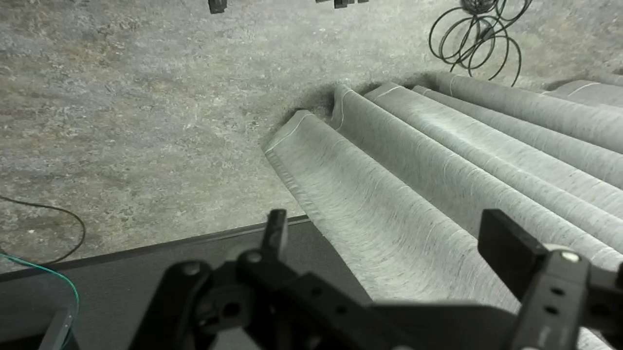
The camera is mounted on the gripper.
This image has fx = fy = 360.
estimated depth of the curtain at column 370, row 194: 0.72 metres
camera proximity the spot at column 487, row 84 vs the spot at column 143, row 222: the spot at column 487, row 84
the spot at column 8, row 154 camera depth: 1.29 metres
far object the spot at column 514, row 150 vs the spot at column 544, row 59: the spot at column 544, row 59
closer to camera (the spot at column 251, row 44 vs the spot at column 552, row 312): the spot at column 552, row 312
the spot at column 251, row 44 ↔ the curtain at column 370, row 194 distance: 0.88 metres
